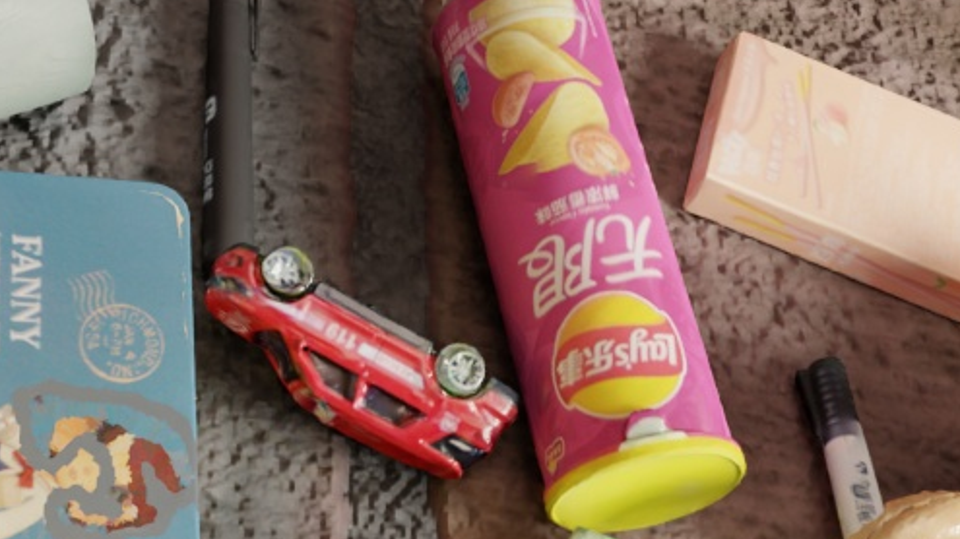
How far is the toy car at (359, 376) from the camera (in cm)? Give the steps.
Edge pixels: (207, 275), (499, 439)
Actual size ≈ 11.9 cm
Size in the image = √((499 − 207)² + (439 − 275)²) = 335 px
Focal length ≈ 1780 px
Distance = focal length × actual size / size in the image = 1780 × 11.9 / 335 = 63.2 cm
